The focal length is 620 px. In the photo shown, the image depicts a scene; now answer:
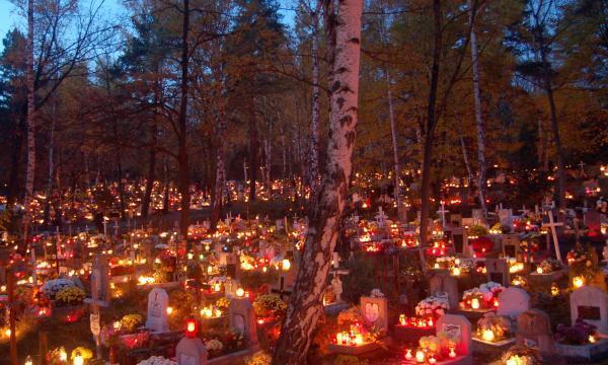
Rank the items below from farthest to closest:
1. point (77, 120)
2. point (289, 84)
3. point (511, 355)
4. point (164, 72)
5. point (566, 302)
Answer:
1. point (289, 84)
2. point (164, 72)
3. point (77, 120)
4. point (566, 302)
5. point (511, 355)

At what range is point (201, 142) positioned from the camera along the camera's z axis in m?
39.7

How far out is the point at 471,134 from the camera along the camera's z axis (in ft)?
101

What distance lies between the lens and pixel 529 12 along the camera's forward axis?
27.3 meters

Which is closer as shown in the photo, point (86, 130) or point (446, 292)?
point (446, 292)

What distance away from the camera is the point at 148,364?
28.7ft

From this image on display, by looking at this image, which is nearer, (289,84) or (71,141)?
(71,141)

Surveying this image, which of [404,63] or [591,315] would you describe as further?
[404,63]

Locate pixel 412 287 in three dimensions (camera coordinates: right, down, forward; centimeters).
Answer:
(247, 238, 1398)

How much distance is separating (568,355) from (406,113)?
24974 millimetres

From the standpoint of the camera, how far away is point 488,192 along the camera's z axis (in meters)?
34.9

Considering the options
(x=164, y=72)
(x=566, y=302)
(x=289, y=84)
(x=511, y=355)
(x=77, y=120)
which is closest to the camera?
(x=511, y=355)

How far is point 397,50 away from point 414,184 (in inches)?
773

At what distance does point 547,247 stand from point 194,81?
48.5 feet

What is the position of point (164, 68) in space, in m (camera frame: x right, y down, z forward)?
(-6.57, -5.37, 29.02)

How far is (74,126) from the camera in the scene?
2036 cm

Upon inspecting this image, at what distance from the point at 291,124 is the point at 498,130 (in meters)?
17.6

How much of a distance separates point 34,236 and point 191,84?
957cm

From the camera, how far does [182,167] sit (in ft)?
72.0

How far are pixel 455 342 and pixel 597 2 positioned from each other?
78.3 ft

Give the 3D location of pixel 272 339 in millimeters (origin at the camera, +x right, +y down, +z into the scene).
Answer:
(-565, 2771, 10898)

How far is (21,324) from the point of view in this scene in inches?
495

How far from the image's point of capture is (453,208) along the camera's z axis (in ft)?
105
